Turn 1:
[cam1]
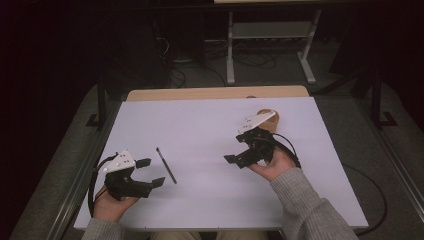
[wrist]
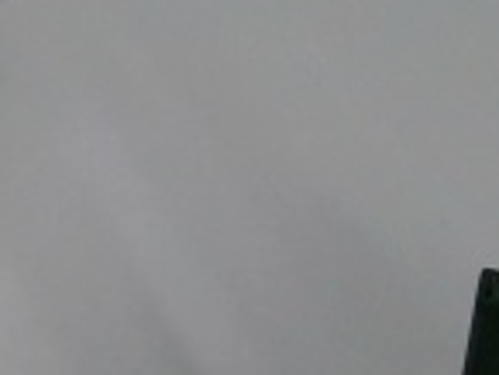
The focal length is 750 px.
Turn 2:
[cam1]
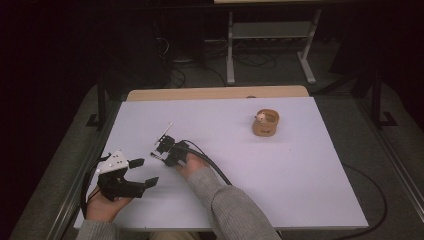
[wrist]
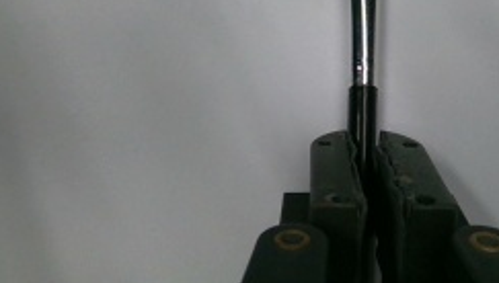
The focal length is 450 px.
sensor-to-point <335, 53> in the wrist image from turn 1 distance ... 31.0 cm
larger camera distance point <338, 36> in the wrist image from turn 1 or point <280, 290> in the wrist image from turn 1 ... point <338, 36> in the wrist image from turn 1
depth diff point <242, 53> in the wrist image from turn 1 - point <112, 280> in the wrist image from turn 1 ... 6.4 cm
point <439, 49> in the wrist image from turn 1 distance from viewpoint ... 31.5 cm
